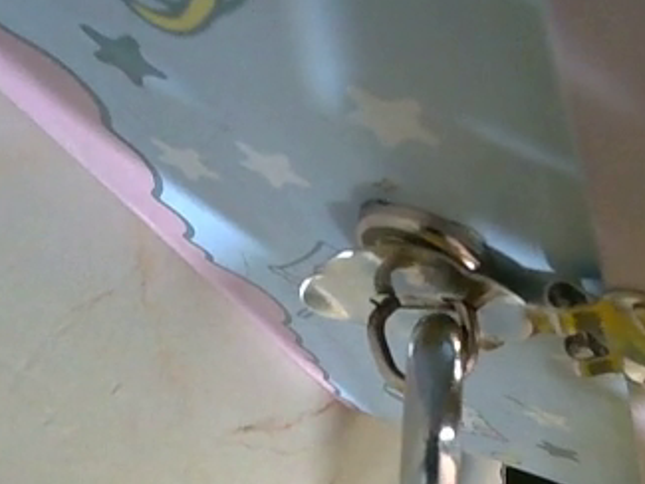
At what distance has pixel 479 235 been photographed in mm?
70

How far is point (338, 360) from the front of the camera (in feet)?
0.41

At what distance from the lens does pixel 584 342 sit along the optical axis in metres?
0.08

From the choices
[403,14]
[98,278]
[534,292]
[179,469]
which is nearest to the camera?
[403,14]

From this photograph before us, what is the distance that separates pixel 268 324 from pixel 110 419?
0.094 feet

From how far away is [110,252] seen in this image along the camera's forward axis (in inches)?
3.77

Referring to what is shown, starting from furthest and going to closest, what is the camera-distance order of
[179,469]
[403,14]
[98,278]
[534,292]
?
1. [179,469]
2. [98,278]
3. [534,292]
4. [403,14]

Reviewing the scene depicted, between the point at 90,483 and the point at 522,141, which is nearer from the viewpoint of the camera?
the point at 522,141

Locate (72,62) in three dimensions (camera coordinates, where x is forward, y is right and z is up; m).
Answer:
(0.073, -0.022, 0.016)

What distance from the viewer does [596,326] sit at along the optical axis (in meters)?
0.07

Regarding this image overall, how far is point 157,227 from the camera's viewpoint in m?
0.10

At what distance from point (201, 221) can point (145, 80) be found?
0.085 ft

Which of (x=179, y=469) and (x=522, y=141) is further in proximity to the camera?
(x=179, y=469)

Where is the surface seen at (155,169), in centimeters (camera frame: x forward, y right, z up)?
(8.6, -1.8, 0.8)

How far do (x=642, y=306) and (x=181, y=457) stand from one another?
0.240 feet

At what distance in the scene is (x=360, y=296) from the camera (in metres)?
0.09

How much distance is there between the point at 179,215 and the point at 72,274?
1.4 cm

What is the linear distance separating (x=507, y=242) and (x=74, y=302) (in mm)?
51

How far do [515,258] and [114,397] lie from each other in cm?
5.6

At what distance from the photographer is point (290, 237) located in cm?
8.8

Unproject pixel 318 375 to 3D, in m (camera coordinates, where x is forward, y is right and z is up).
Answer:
(0.137, 0.000, -0.023)

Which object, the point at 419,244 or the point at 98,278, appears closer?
the point at 419,244

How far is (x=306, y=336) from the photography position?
4.70 inches
